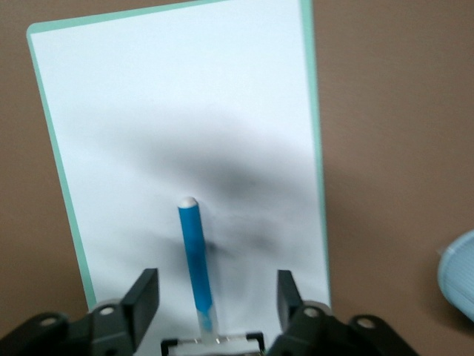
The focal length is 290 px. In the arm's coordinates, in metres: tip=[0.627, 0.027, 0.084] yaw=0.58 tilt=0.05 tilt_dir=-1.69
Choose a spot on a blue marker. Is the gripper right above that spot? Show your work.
Blue marker: pixel (195, 246)
Going straight down, the gripper lands at: (228, 233)
Error right in the picture ≈ -0.027 m
Error up in the picture ≈ -0.008 m
Picture right, in the arm's axes = (cos(yaw), sin(yaw)) = (cos(0.58), sin(0.58)) = (0.836, 0.548)
Picture up, in the arm's axes = (-sin(yaw), cos(yaw)) = (-0.548, 0.836)
Move = error right * picture right + error up * picture up = -0.027 * (0.836, 0.548) + (-0.008) * (-0.548, 0.836) = (-0.018, -0.021) m
Target = tip + move = (0.627, 0.027) + (-0.018, -0.021) = (0.609, 0.006) m
Distance to move = sqrt((-0.018)^2 + (-0.021)^2) = 0.028 m
Lined up (within 0.02 m)? 0.028 >= 0.02, so no
